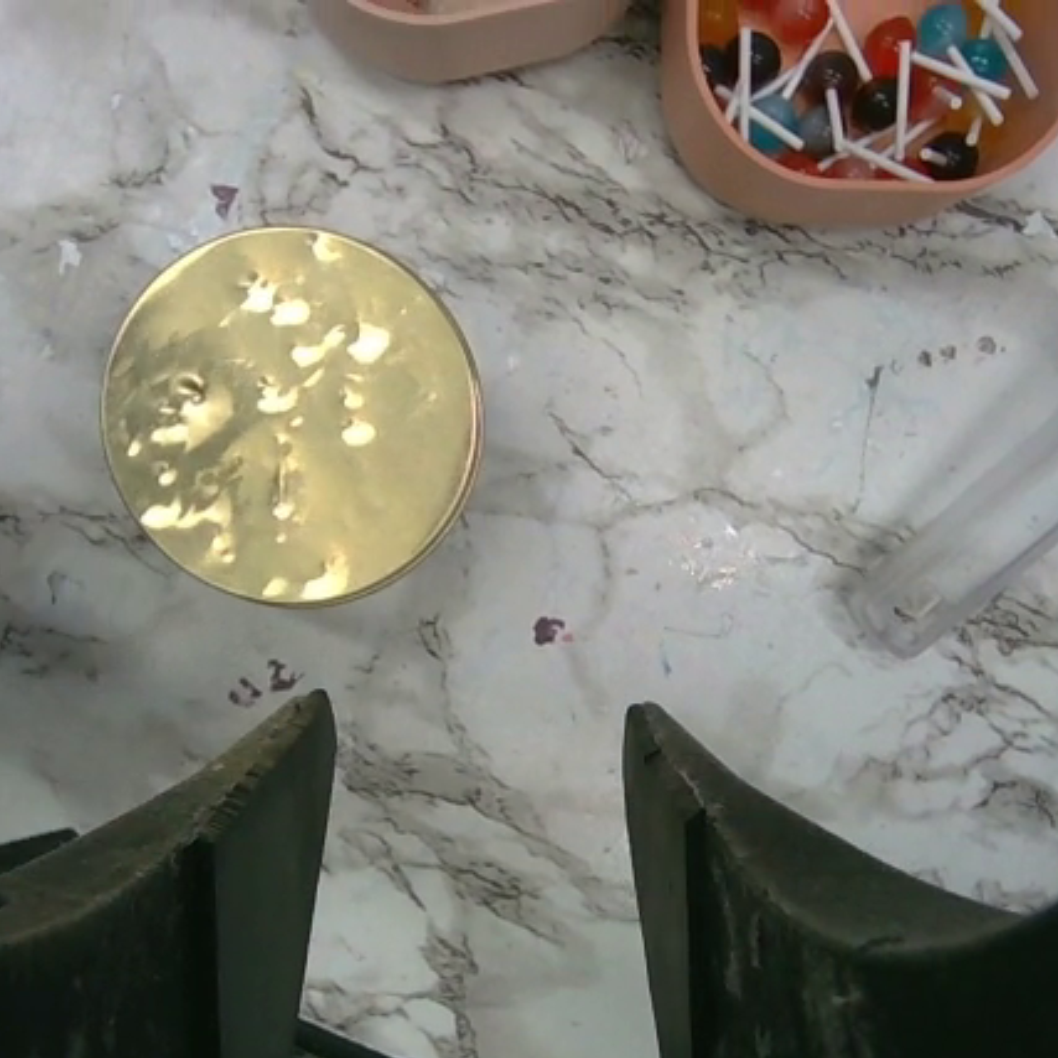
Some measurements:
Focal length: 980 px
Input: How wide is the round gold metal lid at pixel 293,407, for grasping purposes?
Output: around 0.082 m
